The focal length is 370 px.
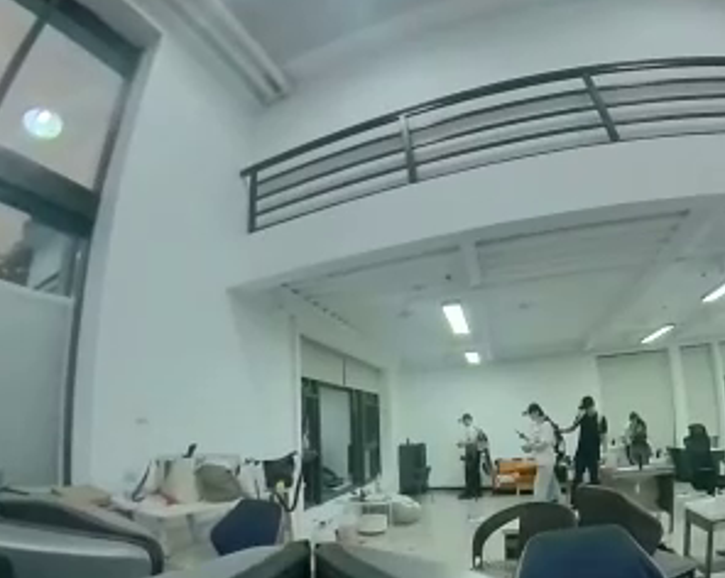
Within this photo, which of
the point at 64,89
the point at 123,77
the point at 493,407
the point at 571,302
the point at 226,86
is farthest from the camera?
the point at 493,407

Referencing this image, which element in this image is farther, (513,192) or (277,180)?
(277,180)

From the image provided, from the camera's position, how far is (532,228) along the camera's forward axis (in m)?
3.538

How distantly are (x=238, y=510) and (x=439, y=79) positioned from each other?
5.069 metres

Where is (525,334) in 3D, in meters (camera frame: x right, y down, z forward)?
(3.529, 0.897, 7.760)

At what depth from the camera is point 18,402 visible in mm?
2167

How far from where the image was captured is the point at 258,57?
495.3cm

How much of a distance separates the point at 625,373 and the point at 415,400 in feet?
16.962

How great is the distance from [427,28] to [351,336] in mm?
5404

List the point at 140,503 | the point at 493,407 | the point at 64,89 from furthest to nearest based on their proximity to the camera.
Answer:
the point at 493,407 > the point at 64,89 > the point at 140,503

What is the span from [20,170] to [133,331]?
186.0 centimetres

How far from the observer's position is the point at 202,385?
3.603m

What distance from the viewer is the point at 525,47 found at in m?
4.218

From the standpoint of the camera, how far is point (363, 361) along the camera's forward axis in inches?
308.13

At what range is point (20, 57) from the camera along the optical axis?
101.84 inches

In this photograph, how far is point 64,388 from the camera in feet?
8.404

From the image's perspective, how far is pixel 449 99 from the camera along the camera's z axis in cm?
426.0

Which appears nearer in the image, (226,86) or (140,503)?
(140,503)

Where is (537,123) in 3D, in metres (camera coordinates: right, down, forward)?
(1.915, -1.832, 3.869)

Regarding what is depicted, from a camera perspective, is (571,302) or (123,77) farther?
(571,302)

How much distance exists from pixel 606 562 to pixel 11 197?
4.634 meters

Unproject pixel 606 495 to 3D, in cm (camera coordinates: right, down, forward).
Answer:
(141.6, 109.3, 171.5)

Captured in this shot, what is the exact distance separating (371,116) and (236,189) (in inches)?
78.28
